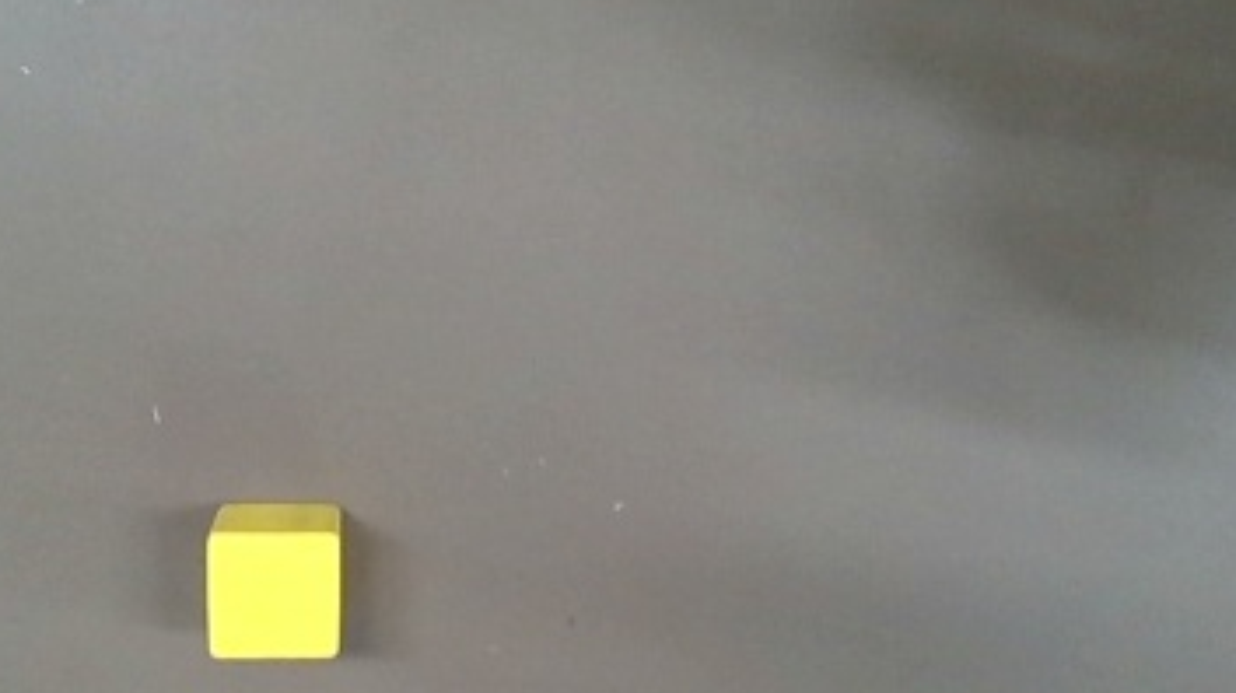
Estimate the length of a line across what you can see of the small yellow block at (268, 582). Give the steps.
Actual size ≈ 5.0 cm
Opposite edges: (208, 582), (341, 582)
Size in pixels = 341 − 208 = 133 px
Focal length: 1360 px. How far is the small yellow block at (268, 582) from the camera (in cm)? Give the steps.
Depth = focal length × actual size / size in pixels = 1360 × 5.0 / 133 = 51.1 cm
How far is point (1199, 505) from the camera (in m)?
0.558
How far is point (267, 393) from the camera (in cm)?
54.9
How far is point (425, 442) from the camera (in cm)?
55.3
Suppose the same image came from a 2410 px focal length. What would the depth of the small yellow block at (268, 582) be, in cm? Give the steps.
Depth = focal length × actual size / size in pixels = 2410 × 5.0 / 133 = 90.6 cm
